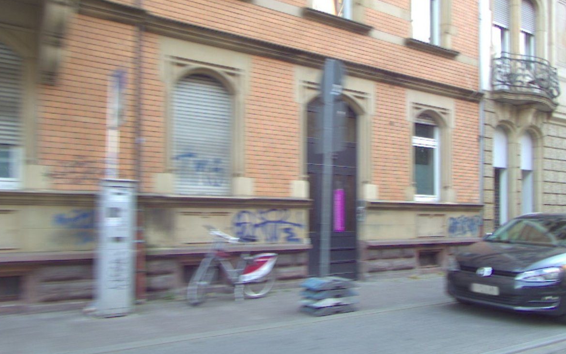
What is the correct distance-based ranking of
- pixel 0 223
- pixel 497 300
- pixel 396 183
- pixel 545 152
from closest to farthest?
pixel 0 223 → pixel 497 300 → pixel 396 183 → pixel 545 152

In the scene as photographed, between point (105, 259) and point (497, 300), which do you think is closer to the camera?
point (105, 259)

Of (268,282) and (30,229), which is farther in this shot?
(268,282)

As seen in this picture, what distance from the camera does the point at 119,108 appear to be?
6.67 meters

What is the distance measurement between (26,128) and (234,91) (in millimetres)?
3346

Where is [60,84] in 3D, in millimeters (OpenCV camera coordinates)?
(-3037, -1202, 6344)

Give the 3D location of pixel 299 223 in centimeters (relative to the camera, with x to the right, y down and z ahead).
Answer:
(29, 83, 877)

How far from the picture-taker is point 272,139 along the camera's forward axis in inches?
337

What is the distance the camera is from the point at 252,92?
8.34 metres

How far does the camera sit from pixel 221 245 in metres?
7.51

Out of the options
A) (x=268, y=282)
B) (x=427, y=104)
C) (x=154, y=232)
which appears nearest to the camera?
(x=154, y=232)

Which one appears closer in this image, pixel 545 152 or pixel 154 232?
pixel 154 232

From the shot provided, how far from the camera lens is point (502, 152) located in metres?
13.2

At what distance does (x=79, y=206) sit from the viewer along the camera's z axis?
21.0 ft

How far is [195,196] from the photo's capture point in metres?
7.49

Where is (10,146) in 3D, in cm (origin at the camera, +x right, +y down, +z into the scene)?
(-366, -39, 617)

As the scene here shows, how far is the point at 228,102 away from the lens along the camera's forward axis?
8202 millimetres

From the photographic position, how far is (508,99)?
1283 cm

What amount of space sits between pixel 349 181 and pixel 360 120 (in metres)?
1.24

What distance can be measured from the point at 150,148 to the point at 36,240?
2.09m

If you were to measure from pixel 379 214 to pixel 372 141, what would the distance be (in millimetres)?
1468

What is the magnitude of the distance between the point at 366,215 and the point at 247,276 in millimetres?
3411

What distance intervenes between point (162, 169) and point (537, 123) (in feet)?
36.5
